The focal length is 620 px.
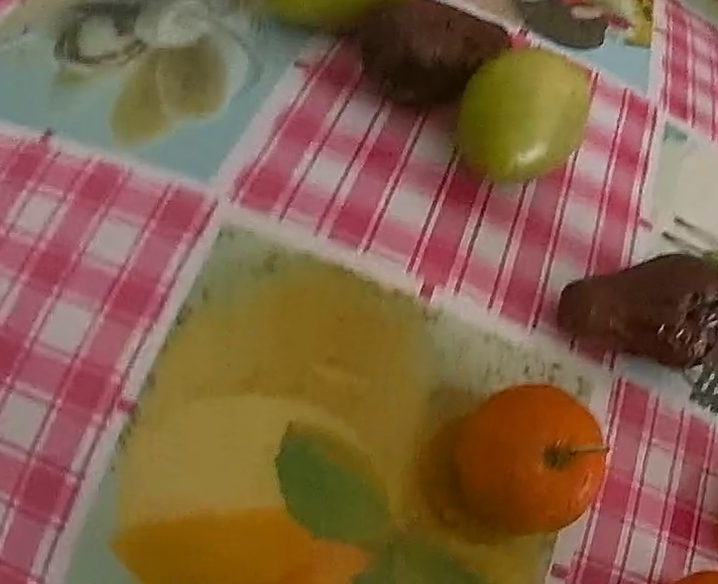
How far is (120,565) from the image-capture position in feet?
0.407

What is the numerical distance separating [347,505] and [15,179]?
0.134 metres

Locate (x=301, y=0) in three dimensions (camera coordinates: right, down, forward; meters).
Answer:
(-0.019, -0.097, 0.187)

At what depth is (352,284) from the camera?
16.7 cm

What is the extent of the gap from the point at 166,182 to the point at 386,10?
0.084m

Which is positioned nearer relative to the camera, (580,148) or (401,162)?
(401,162)

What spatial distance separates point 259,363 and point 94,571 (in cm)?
6.5

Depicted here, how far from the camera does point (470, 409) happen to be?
158 millimetres

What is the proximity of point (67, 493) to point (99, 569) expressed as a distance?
0.020 metres

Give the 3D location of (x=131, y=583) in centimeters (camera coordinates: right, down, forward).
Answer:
(-5.3, 6.4, 12.3)

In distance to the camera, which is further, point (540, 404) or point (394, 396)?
point (394, 396)

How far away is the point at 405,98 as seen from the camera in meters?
0.192

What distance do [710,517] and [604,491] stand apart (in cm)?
4.2

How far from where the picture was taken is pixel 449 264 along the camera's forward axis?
0.577 feet

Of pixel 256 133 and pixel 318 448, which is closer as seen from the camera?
pixel 318 448

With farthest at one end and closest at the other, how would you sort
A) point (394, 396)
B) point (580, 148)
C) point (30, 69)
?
point (580, 148) > point (30, 69) > point (394, 396)

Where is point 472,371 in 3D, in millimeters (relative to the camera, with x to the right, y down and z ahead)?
(30, 21, 163)

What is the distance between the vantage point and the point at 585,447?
127 mm

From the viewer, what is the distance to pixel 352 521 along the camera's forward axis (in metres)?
0.140

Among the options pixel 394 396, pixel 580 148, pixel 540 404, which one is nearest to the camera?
pixel 540 404

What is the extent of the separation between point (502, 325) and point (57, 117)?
5.91 inches

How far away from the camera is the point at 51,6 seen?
0.645 feet

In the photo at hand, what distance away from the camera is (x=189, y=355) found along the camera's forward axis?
15.0 cm
